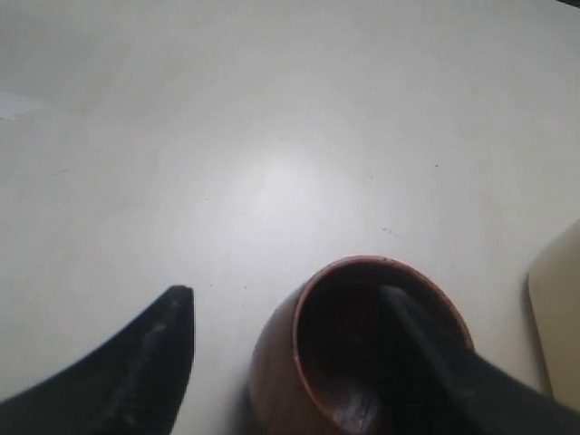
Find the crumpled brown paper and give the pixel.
No crumpled brown paper in this image.
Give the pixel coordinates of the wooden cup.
282,362
